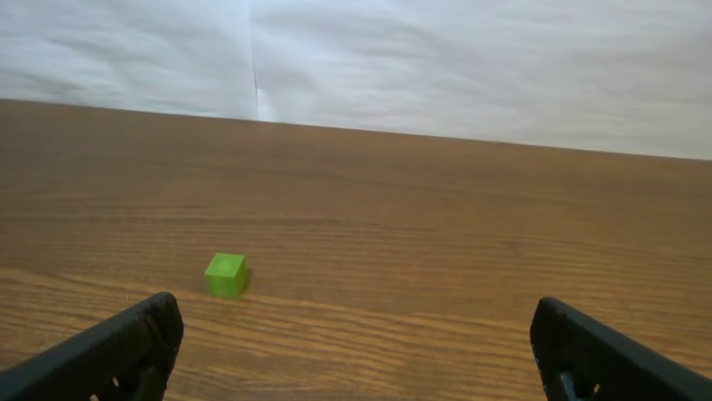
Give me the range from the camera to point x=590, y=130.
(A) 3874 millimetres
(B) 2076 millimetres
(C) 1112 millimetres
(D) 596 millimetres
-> (D)
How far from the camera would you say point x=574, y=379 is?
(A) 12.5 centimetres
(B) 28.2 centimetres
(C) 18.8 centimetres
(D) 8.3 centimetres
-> (D)
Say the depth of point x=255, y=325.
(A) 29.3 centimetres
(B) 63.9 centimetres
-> (A)
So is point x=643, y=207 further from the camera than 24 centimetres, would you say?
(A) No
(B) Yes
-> (B)
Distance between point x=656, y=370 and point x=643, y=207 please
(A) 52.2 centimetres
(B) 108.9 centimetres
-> (A)
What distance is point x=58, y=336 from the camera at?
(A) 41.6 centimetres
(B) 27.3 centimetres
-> (B)
